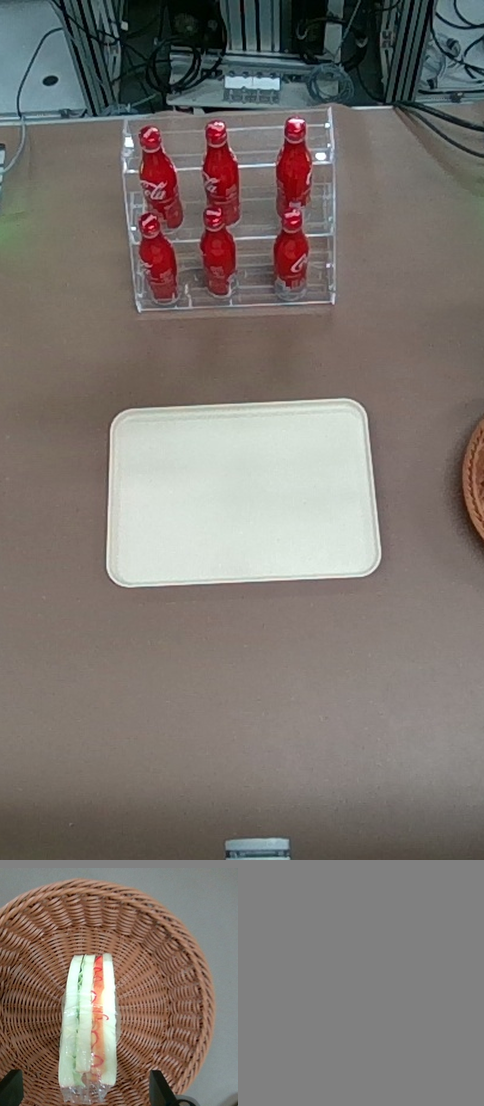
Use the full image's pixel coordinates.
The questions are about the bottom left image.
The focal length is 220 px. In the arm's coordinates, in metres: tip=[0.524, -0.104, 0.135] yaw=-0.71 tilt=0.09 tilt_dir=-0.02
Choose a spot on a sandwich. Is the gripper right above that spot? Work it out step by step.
Sandwich: at (89, 1028)
Where the gripper would land: (87, 1067)
Offset right in the picture ≈ 0.002 m
Offset up in the picture ≈ 0.027 m
Picture right, in the arm's axes = (cos(yaw), sin(yaw)) = (cos(-0.71), sin(-0.71)) = (0.758, -0.652)
Picture up, in the arm's axes = (-sin(yaw), cos(yaw)) = (0.652, 0.758)
Move = offset right × picture right + offset up × picture up = 0.002 × (0.758, -0.652) + 0.027 × (0.652, 0.758) = (0.019, 0.019) m
Goal = tip + move = (0.524, -0.104) + (0.019, 0.019) = (0.543, -0.085) m
Length of the move = √(0.019² + 0.019²) = 0.027 m
Lined up (within 0.02 m)? 0.027 ≥ 0.02, so no
